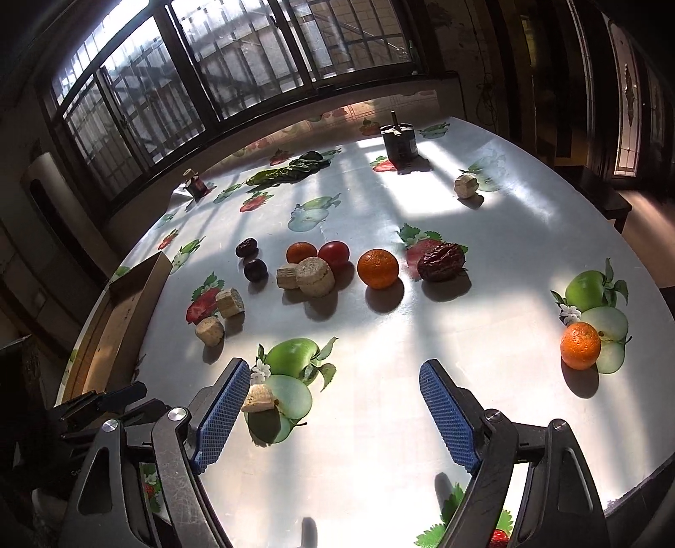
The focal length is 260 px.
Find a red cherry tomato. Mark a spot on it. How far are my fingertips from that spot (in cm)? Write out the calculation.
Where the fingertips would meet: at (335, 362), depth ~ 12.9 cm
Red cherry tomato: at (333, 252), depth ~ 24.6 cm
Ahead = object depth - fingertip depth = 24.6 - 12.9 = 11.7 cm
Right of the fingertips ~ -0.1 cm
Down from the fingertips ~ -7.3 cm
Distance = sqrt(ahead**2 + right**2 + down**2) = sqrt(11.7**2 + (-0.1)**2 + (-7.3)**2) = 13.8 cm
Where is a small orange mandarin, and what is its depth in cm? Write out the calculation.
Pixel: (376, 267)
Edges: (363, 253), (392, 282)
Size in the image = sqrt((392 - 363)**2 + (282 - 253)**2) = 41 px
Physical size ~ 3.5 cm
Depth = focal length * physical size / size in the image = 260 * 3.5 / 41 = 22.2 cm
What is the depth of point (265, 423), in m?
0.173
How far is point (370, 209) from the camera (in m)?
0.321
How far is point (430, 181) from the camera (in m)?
0.329
